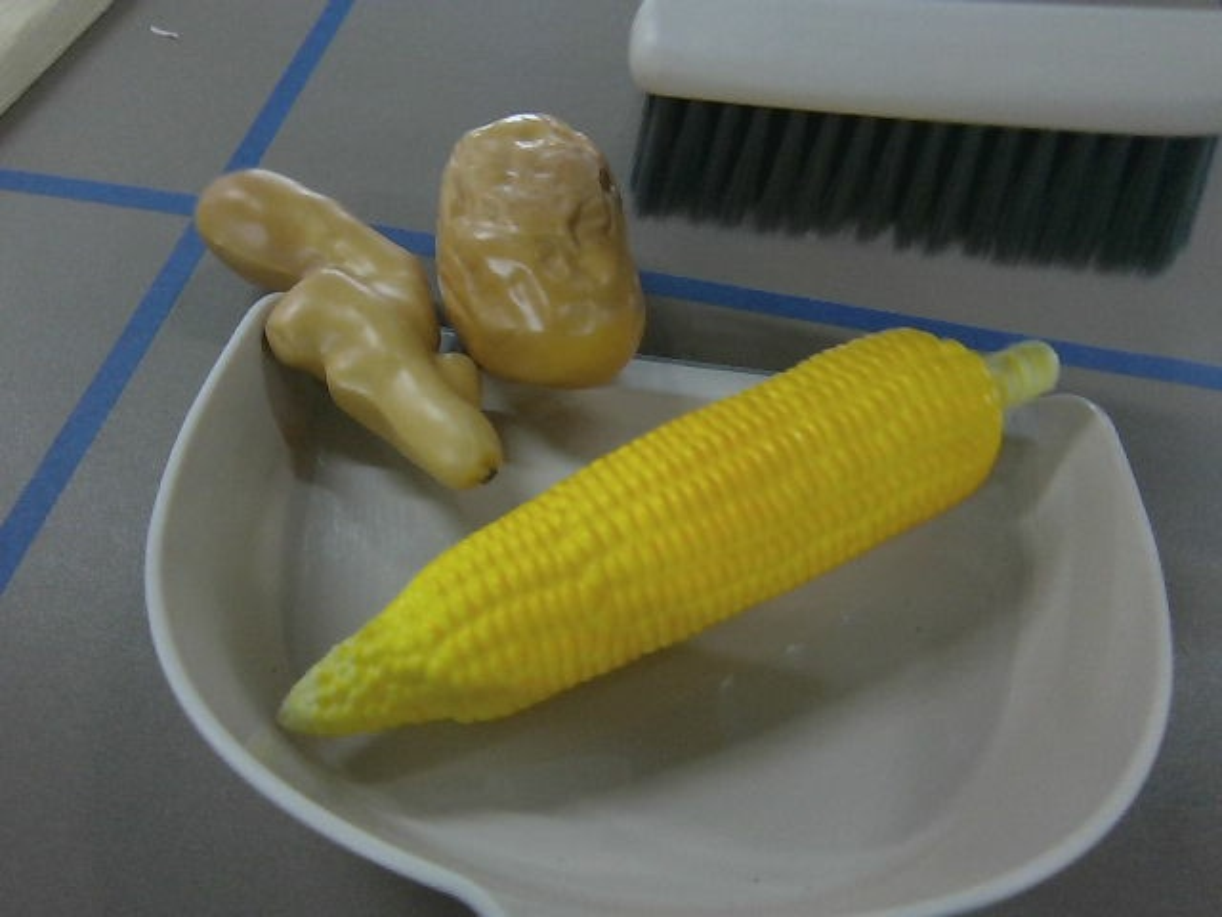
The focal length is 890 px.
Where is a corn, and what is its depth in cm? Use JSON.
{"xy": [770, 486], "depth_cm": 19.5}
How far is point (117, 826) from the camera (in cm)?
19.9
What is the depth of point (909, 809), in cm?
20.8
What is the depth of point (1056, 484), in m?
0.247
